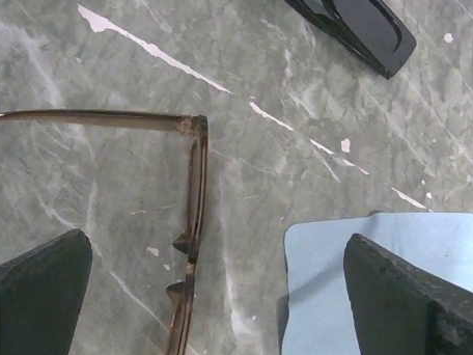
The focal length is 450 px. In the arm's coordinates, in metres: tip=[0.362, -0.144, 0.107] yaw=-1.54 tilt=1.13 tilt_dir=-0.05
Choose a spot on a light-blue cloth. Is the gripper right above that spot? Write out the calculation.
Light-blue cloth: at (440, 240)
Spot straight below the gripper: (191, 258)
Gap right in the picture ≈ 0.149 m
Gap up in the picture ≈ 0.014 m
Picture right, in the arm's axes = (cos(yaw), sin(yaw)) = (cos(-1.54), sin(-1.54)) = (0.031, -1.000)
Picture up, in the arm's axes = (-sin(yaw), cos(yaw)) = (1.000, 0.031)
Move = gap right × picture right + gap up × picture up = 0.149 × (0.031, -1.000) + 0.014 × (1.000, 0.031) = (0.019, -0.149) m
Target = tip + move = (0.362, -0.144) + (0.019, -0.149) = (0.381, -0.293) m
Length of the move = √(0.019² + (-0.149)²) = 0.150 m
Lined up (within 0.02 m)? 0.150 ≥ 0.02, so no
